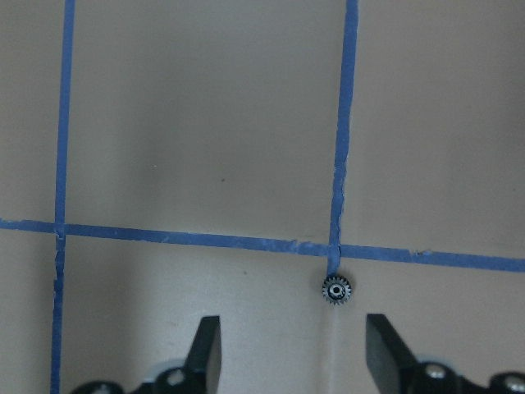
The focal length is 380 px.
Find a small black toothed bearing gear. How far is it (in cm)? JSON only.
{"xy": [336, 286], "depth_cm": 29.2}
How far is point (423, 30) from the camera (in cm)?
28.1
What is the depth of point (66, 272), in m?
0.34
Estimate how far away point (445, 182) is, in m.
0.28
